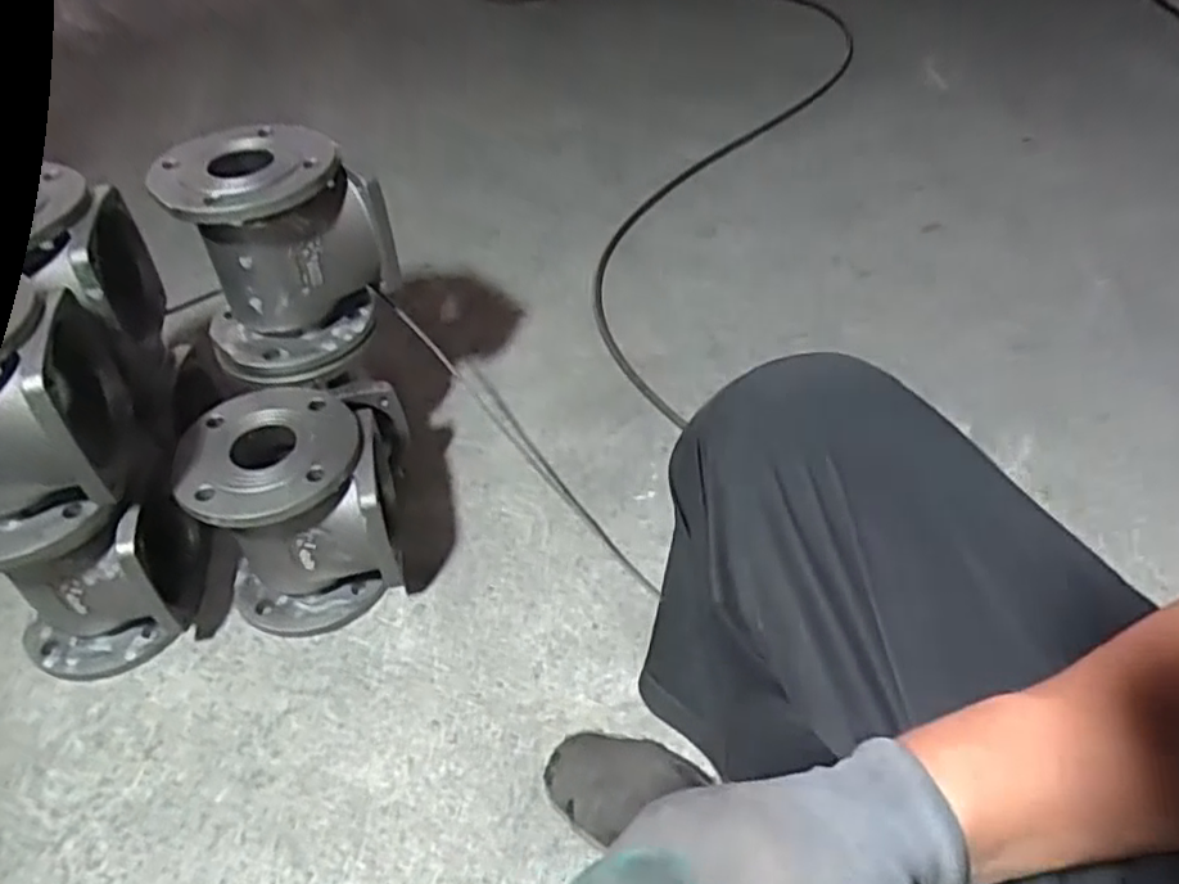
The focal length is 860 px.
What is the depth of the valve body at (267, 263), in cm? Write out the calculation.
Opposite edges: (236, 127), (338, 371)
Real size ≈ 26.3 cm
Apparent size = √((338 - 236)² + (371 - 127)²) = 264 px
Depth = focal length × real size / apparent size = 860 × 26.3 / 264 = 85.7 cm
